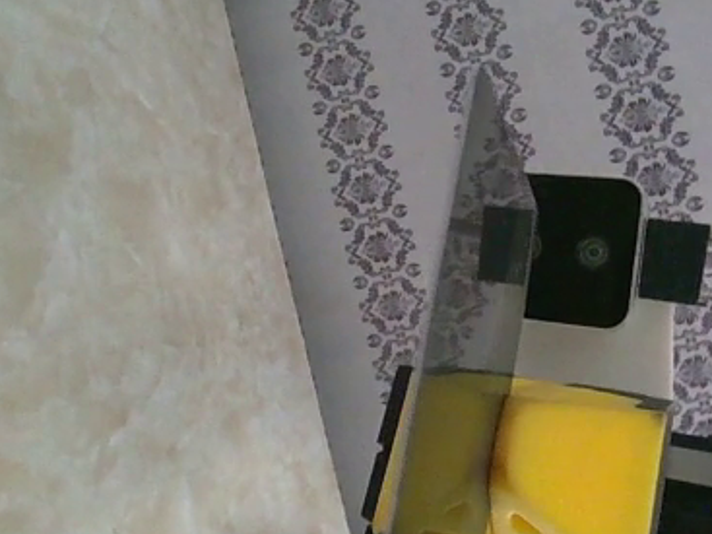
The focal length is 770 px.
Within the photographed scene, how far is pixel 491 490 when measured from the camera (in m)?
0.120

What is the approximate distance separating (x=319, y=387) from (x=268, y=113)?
0.280 metres

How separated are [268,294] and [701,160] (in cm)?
39.6

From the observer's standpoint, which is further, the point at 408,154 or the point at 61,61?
the point at 408,154

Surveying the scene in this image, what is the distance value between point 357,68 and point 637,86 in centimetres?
26.3

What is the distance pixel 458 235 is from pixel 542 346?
0.125m

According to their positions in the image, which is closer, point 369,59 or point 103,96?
point 103,96

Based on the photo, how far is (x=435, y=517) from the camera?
0.095 m

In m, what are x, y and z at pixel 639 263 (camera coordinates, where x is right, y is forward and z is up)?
(0.077, 0.204, 0.001)

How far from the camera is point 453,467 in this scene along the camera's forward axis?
0.322 ft

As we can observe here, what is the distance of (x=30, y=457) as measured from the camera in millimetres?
361

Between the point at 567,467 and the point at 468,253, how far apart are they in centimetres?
5.1

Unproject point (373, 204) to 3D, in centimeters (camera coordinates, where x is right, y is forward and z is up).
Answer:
(1.8, 75.7, 6.0)

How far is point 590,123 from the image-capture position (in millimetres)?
692

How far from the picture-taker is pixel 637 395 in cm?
19.5

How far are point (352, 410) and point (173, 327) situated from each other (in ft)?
0.995

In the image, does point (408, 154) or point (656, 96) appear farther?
point (408, 154)

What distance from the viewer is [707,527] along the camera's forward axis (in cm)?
17.8

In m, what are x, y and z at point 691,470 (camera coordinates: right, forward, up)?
(0.086, 0.190, -0.052)

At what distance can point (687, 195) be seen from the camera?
0.668 m

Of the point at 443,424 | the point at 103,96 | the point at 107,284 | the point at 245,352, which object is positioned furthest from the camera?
the point at 245,352

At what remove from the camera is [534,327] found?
20.9 centimetres

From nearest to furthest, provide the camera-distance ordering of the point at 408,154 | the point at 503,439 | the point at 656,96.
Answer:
the point at 503,439 < the point at 656,96 < the point at 408,154
